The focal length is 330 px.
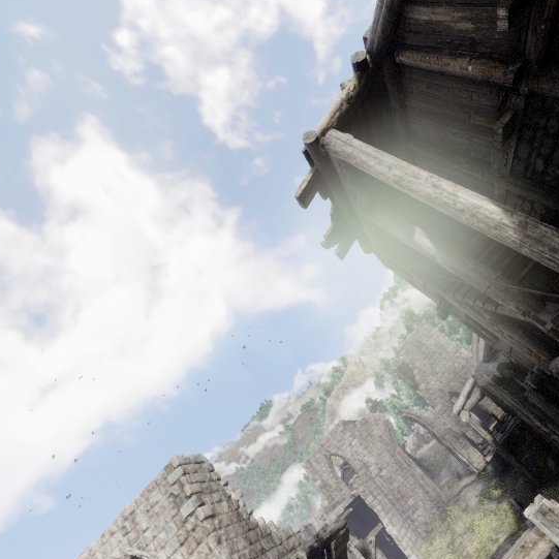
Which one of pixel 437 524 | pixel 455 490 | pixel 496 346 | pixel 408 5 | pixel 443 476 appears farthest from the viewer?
pixel 443 476

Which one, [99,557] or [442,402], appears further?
[442,402]

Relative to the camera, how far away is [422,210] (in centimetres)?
978

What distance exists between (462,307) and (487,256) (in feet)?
4.50

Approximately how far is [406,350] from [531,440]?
39.9ft

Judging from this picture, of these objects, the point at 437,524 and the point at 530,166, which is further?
the point at 437,524

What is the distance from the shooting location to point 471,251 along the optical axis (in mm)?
8593

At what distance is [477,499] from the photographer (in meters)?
22.9

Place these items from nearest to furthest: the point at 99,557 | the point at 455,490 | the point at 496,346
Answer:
the point at 496,346 < the point at 99,557 < the point at 455,490

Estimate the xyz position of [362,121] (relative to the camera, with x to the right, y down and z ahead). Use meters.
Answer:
(1.81, -3.44, 7.09)

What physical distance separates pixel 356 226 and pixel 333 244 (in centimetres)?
90

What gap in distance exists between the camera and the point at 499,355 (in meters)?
11.5

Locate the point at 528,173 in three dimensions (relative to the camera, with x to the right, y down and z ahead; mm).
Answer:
(4780, -2050, 6256)

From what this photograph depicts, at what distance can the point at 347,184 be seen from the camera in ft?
22.9

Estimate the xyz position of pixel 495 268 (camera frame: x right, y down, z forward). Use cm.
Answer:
(544, -30, 826)

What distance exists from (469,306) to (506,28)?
6.04 metres

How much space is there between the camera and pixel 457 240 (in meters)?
11.1

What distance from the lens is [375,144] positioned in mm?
8424

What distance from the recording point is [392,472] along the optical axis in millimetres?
29910

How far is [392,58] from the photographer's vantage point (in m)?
6.26

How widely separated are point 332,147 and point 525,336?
6.02m

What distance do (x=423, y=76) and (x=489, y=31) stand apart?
5.30 ft

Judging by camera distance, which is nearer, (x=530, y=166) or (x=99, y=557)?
(x=530, y=166)
